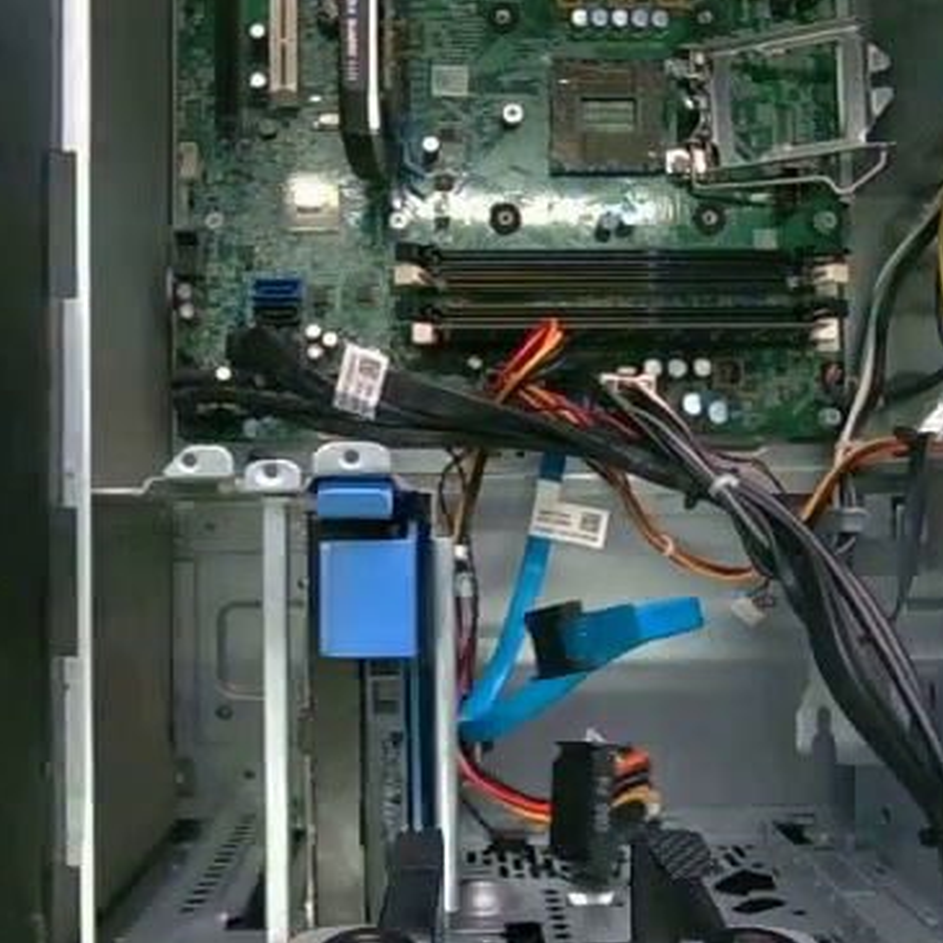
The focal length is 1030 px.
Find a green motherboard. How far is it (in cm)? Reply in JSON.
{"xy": [497, 91], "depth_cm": 37.6}
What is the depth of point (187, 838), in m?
0.38
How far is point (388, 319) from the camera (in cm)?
37.2
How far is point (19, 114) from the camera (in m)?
0.21
